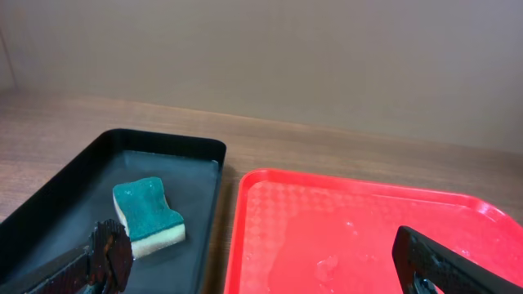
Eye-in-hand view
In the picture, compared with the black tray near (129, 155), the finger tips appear lower.
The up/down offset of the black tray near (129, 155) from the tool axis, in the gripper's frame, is 4.7 in down.
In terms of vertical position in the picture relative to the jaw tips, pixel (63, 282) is further down.
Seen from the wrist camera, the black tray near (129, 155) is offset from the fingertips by 8.1 in to the left.
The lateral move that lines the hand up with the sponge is 4.3 in to the left.
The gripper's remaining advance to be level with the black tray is 11.5 in.
